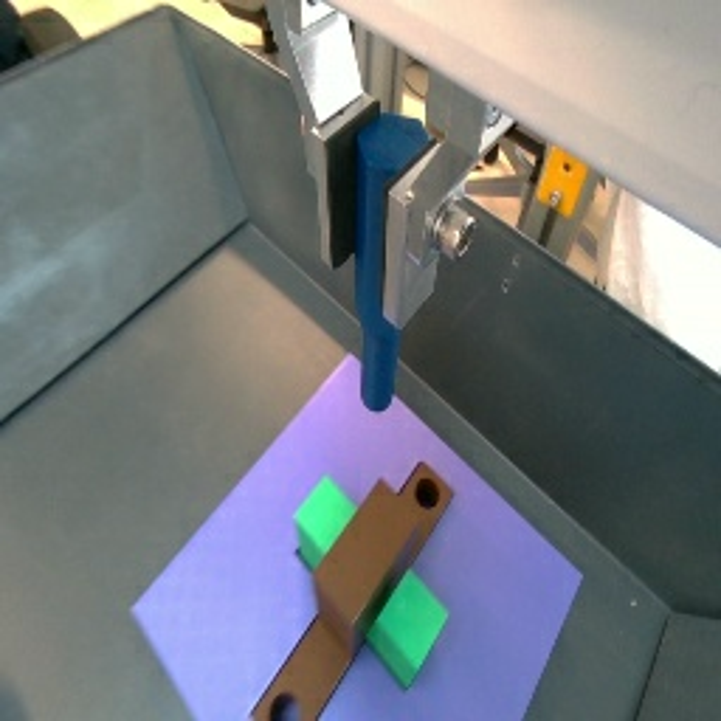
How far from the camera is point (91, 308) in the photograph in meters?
0.47

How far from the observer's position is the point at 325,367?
464mm

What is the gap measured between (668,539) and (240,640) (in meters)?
0.33

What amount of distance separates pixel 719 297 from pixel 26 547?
1.827ft

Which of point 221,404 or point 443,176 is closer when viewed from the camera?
point 443,176

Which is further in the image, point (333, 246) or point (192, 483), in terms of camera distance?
point (192, 483)

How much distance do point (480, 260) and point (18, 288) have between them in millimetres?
445

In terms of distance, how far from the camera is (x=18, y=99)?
1.429 feet

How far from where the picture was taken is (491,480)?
0.41 meters

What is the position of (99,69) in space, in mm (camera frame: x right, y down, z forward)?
(-276, -239, 475)

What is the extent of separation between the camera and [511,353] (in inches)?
14.96

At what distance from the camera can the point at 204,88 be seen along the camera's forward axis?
1.741 ft

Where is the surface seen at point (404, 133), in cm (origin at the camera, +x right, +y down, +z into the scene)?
(1.6, -5.1, 13.2)

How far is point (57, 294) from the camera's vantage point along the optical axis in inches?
17.78

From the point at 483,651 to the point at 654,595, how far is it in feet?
0.59

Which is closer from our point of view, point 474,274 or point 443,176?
point 443,176

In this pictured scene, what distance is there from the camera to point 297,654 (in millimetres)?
284

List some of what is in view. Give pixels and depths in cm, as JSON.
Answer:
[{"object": "board", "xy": [474, 564], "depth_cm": 32.1}]
